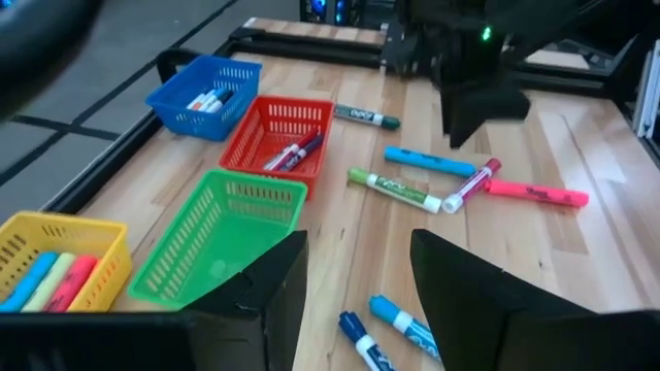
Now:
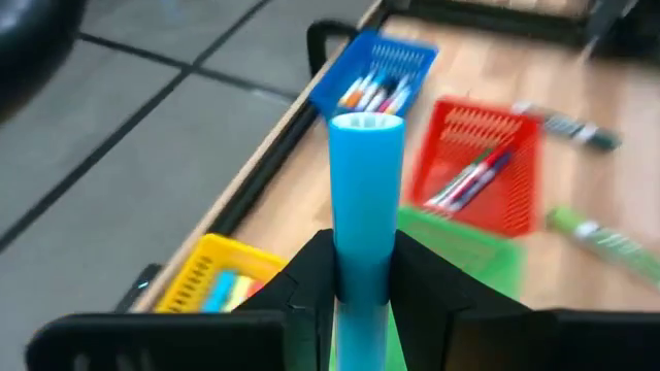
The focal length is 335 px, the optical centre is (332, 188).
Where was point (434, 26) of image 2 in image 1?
[272, 58]
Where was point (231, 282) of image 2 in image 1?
[51, 261]
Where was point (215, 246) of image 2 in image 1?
[29, 223]
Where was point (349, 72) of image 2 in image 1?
[191, 87]
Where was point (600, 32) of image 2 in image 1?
[389, 56]
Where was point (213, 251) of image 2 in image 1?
[27, 229]
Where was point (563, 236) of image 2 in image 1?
[361, 186]
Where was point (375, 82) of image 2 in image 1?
[214, 95]
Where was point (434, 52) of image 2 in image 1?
[259, 66]
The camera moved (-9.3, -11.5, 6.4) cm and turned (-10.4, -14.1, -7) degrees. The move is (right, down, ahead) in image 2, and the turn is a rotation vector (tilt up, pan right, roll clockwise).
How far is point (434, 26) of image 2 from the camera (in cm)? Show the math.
In image 1: (272, 58)
Lens distortion: small
Without the rotation = (272, 58) rotated by (10.4, 14.1, 7) degrees = (375, -19)
Disparity in x = 375 − 434 = -59 px
Pixels from centre = 375 − 332 = 43 px
Depth = (focal length × move right − pixels from centre × move ahead) / disparity = (335 × (-9.3) − 43 × 6.4) / (-59) = (-3115.5 − 275.2) / (-59) = -3390.7 / (-59) = 57.5 cm
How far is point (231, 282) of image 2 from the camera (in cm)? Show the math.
In image 1: (51, 261)
Lens distortion: small
Without the rotation = (51, 261) rotated by (10.4, 14.1, 7) degrees = (170, 168)
Disparity in y = 168 − 282 = -114 px
Pixels from centre = 168 − 188 = -20 px
Depth = (focal length × move down − pixels from centre × move ahead) / disparity = (335 × (-11.5) − (-20) × 6.4) / (-114) = (-3852.5 − (-128)) / (-114) = -3724.5 / (-114) = 32.7 cm
